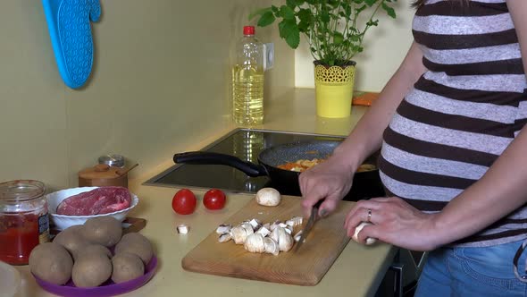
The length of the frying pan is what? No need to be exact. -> Maybe 0.5 metres.
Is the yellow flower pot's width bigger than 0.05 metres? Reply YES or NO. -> YES.
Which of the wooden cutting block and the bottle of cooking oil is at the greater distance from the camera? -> Probably the bottle of cooking oil.
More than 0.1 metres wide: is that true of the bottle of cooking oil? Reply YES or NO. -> NO.
